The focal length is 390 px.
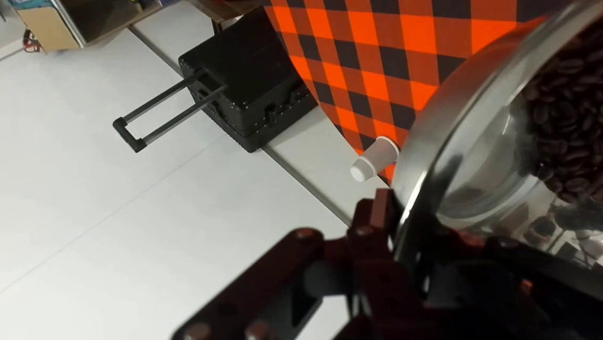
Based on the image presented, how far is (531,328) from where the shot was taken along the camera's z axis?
0.080 meters

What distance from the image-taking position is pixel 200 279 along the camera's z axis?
1.349 meters

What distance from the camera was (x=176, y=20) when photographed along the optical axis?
2.201m

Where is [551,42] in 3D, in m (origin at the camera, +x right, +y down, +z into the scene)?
(0.071, -0.036, 0.108)

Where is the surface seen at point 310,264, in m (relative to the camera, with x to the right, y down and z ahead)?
(0.003, 0.028, 0.115)

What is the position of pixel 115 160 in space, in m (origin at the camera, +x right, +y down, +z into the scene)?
(-0.760, -0.037, 1.620)

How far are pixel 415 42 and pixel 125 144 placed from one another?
151.6cm

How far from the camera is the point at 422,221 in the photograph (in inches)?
5.04

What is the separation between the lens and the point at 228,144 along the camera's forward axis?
1669 millimetres

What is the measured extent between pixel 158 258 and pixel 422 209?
140.8cm

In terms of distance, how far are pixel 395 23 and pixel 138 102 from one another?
162.9cm

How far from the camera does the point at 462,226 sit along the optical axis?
206 millimetres

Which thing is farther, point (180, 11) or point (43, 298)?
point (180, 11)

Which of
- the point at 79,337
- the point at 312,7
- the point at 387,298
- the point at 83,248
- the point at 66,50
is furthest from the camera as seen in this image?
the point at 66,50

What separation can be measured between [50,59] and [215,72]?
3.266 ft

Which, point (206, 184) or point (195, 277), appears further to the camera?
point (206, 184)

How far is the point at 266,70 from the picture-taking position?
157.0cm

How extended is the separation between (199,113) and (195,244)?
627 millimetres

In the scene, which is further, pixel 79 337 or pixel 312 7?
pixel 79 337

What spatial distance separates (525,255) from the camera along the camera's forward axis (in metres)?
0.113

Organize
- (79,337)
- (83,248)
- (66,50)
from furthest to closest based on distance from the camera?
(66,50) > (83,248) > (79,337)

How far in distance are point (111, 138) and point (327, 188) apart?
3.095ft

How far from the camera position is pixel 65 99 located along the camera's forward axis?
71.34 inches
